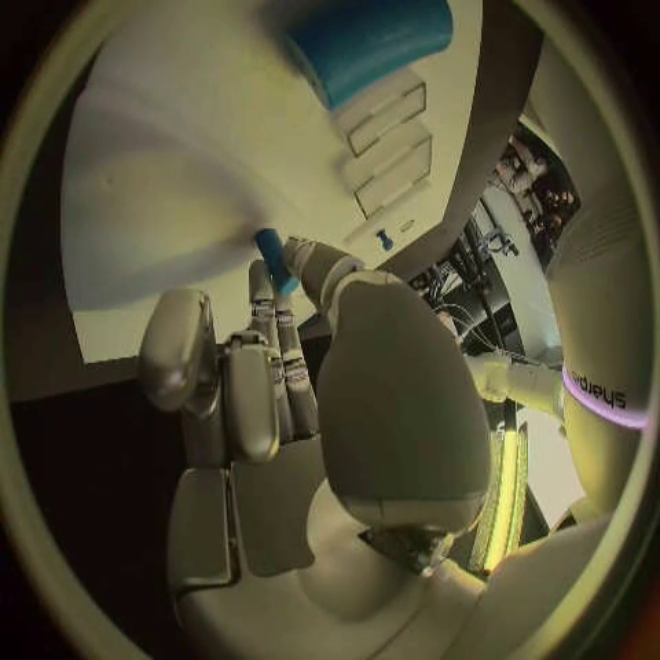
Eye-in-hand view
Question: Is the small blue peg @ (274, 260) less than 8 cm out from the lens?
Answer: No

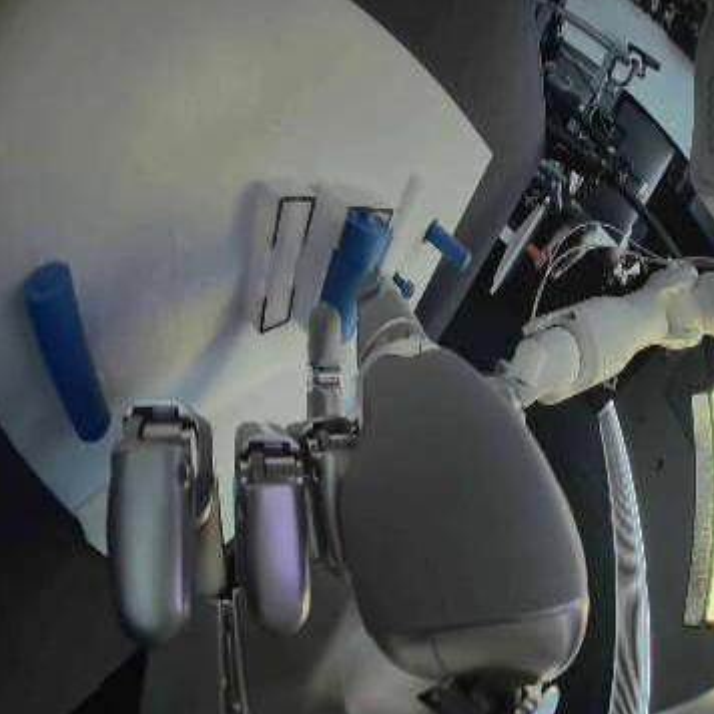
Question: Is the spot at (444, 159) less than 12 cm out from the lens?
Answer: No

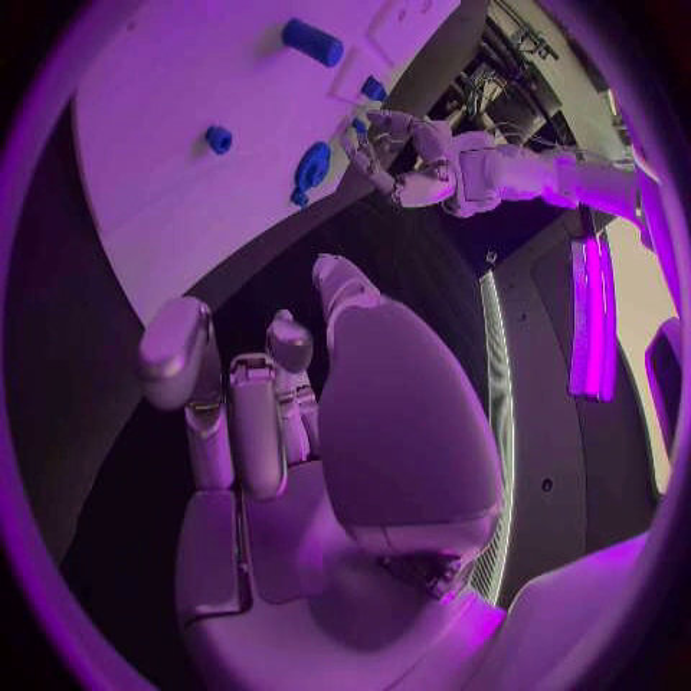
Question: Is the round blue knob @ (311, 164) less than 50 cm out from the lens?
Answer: Yes

